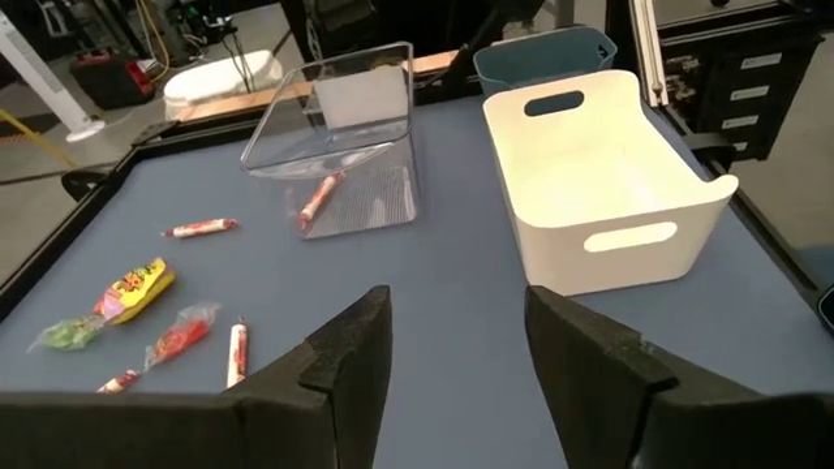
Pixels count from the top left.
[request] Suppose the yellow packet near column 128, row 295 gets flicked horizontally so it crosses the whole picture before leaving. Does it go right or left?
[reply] right
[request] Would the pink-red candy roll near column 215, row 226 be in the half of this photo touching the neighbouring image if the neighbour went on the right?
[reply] no
